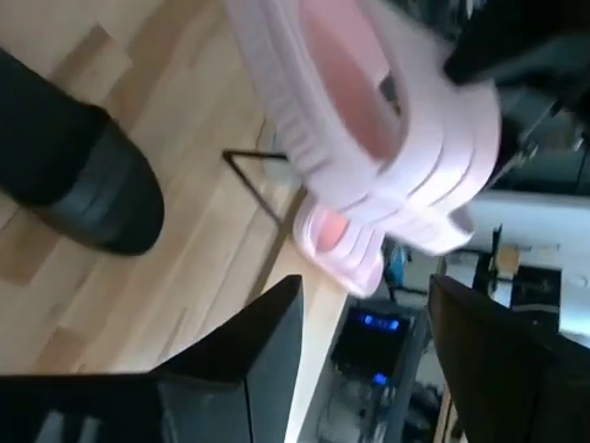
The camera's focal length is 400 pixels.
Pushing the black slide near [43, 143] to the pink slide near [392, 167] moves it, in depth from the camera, closer
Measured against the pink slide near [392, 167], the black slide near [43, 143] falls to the left in the image.
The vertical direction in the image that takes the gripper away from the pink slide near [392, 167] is down.
